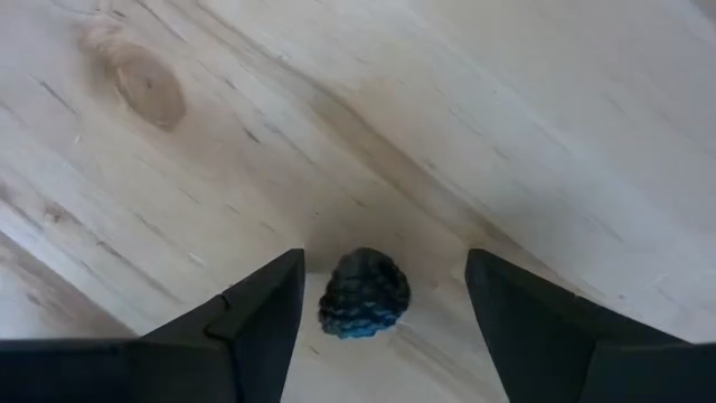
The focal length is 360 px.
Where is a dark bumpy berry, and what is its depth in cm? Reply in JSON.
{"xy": [364, 293], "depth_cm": 9.3}
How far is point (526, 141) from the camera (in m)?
0.102
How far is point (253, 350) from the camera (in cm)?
6.6
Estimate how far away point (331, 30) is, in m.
0.099
